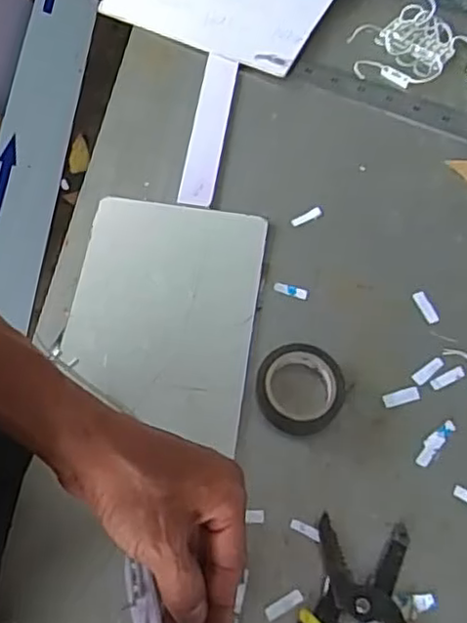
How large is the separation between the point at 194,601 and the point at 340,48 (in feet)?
1.53

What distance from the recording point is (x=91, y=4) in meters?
1.56

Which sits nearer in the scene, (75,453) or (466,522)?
(75,453)

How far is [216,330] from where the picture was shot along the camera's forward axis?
1.631 ft

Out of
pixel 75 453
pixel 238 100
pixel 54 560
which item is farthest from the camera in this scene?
pixel 238 100

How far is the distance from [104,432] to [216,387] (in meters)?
0.15

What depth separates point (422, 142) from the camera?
563mm

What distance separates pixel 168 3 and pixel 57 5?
3.558 feet

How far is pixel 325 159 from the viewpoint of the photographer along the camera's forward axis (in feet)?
1.81

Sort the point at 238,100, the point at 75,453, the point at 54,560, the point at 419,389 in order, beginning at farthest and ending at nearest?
1. the point at 238,100
2. the point at 419,389
3. the point at 54,560
4. the point at 75,453

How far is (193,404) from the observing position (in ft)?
1.56

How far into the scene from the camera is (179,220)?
52.8 centimetres

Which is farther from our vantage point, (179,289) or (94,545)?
(179,289)

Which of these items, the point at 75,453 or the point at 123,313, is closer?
the point at 75,453

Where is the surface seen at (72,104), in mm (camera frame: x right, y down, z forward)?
(-380, -489, 1494)

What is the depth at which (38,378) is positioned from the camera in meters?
0.34

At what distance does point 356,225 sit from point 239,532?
267mm

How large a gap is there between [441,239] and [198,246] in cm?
19.2

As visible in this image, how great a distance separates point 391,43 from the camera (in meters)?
0.59

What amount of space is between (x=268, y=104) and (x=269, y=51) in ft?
0.18

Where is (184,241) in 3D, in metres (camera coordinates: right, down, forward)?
(-0.040, -0.056, 0.520)

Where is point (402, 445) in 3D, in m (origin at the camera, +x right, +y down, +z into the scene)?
(0.114, 0.090, 0.473)

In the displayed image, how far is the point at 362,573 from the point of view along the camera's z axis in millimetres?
438
